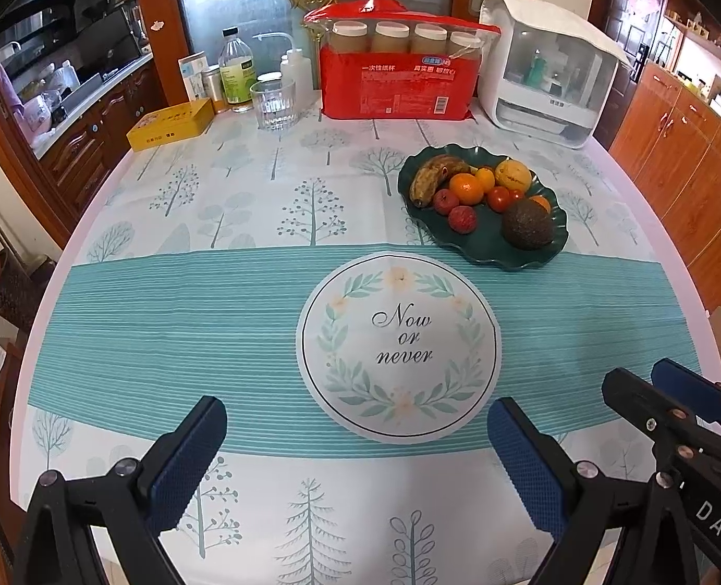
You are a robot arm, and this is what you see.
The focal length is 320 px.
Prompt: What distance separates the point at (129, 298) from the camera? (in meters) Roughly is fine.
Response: Approximately 0.32m.

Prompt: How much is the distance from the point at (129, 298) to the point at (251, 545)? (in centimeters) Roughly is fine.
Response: Approximately 31cm.

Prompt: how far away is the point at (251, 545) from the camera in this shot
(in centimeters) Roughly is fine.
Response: Approximately 19cm.

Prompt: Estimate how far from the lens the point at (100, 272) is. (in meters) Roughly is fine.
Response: Approximately 0.35m.

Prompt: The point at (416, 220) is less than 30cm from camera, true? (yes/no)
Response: No.

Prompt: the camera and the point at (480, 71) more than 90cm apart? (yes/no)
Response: No.

